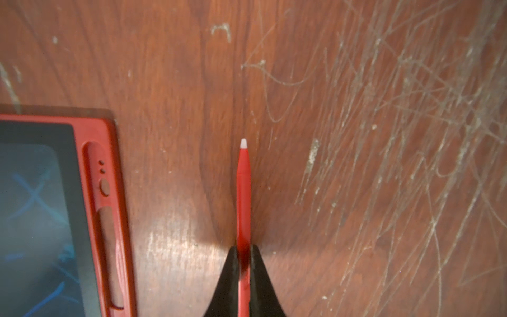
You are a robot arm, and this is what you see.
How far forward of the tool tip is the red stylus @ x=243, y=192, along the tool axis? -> Roughly 0.7 cm.
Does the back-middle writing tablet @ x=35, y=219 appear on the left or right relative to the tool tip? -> Left.
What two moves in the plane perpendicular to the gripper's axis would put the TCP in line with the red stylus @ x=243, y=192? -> 0.2 cm to the left, 3.5 cm up.
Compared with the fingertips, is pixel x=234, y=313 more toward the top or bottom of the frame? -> Bottom.
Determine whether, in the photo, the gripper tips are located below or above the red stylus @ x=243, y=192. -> Below.
